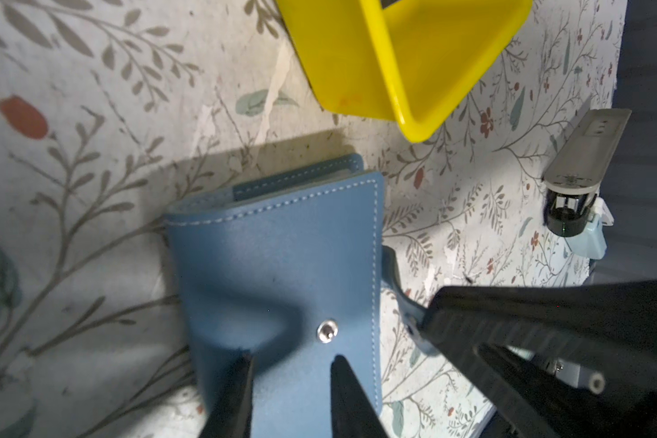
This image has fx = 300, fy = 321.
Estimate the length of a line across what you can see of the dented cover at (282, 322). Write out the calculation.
Real size ≈ 6.6 cm
Edges: (188, 342), (380, 302)
Apparent size = √((380 - 188)² + (342 - 302)²) = 196 px
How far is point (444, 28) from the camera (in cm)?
11.8
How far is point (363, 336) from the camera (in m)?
0.11
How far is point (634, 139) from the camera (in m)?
0.42
